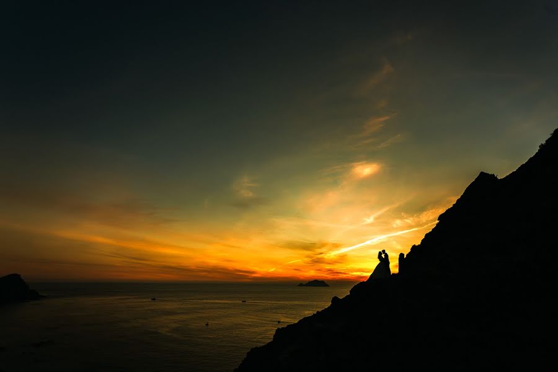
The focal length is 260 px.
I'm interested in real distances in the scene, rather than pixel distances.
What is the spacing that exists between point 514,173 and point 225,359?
57.6 m

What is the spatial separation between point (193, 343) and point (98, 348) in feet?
68.1

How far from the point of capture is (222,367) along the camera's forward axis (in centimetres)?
4900

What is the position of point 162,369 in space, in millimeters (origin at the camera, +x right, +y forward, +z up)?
(-20900, 46938, -32939)

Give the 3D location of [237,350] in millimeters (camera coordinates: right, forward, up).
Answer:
(-9578, 59750, -37673)

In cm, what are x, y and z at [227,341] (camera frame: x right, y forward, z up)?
(-1322, 6750, -4032)

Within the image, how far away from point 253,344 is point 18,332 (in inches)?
2724

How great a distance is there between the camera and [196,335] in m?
73.8

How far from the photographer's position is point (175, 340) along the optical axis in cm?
6819

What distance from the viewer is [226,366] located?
49344 millimetres

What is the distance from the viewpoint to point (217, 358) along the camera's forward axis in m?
54.2

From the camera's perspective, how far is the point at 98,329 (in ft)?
262

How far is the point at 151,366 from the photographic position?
48.2m

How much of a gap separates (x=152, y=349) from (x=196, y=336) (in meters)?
15.4

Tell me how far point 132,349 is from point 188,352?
1291cm

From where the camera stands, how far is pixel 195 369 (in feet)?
155

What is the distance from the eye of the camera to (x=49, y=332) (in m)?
76.0
